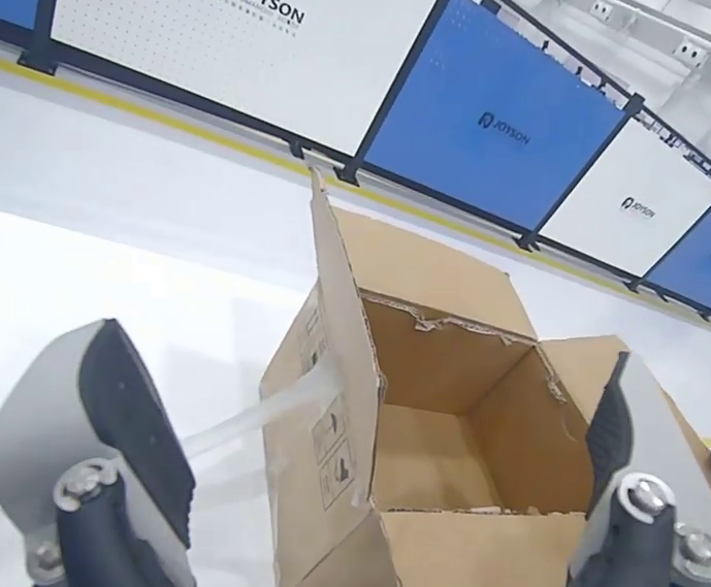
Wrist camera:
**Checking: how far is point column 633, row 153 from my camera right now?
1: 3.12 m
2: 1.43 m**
1

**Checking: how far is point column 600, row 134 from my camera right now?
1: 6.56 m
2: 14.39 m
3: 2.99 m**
3

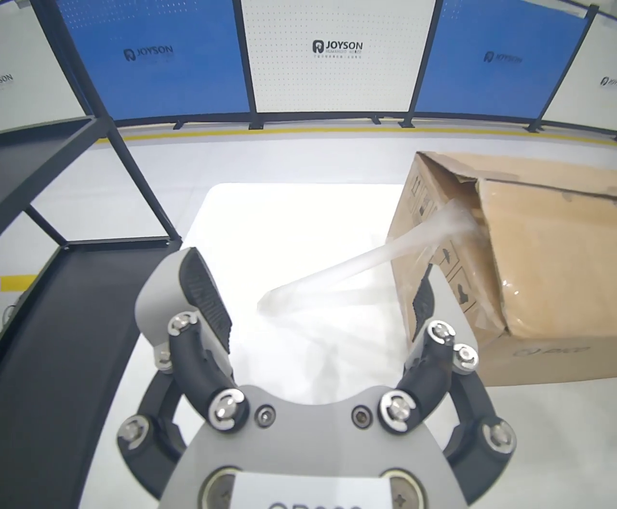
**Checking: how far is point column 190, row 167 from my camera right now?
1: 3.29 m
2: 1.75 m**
2

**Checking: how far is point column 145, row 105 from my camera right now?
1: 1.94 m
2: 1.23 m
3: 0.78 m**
1

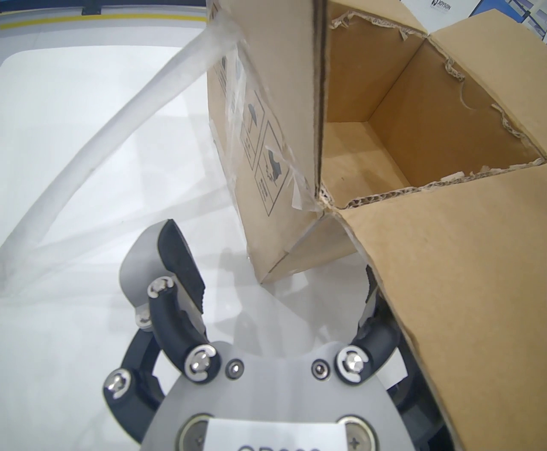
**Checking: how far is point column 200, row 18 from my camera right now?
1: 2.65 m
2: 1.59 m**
2

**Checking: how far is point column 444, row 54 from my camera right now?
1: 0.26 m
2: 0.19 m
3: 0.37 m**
1

